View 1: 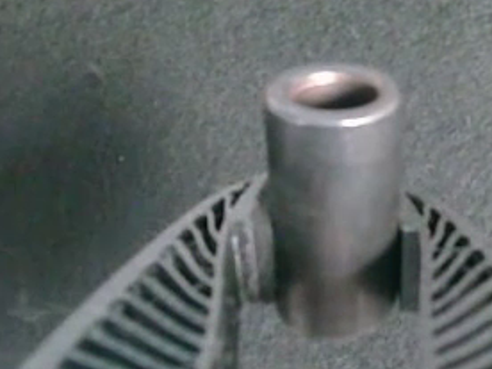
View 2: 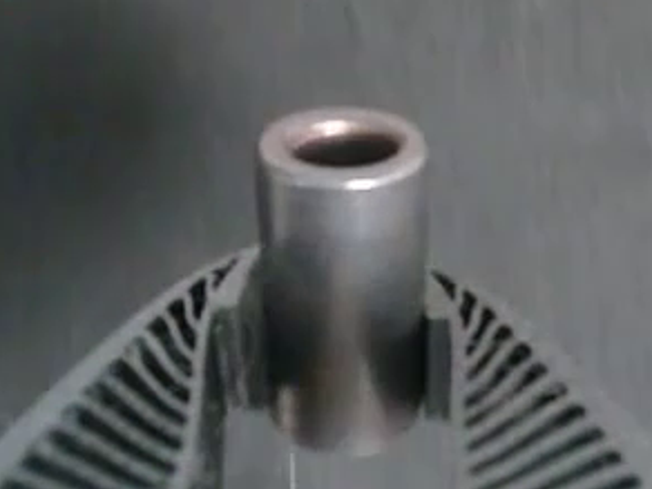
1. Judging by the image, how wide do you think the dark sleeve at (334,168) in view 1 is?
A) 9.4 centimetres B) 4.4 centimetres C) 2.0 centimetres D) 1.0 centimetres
C) 2.0 centimetres
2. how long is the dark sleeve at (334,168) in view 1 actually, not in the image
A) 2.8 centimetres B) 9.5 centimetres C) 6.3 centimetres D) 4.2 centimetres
D) 4.2 centimetres
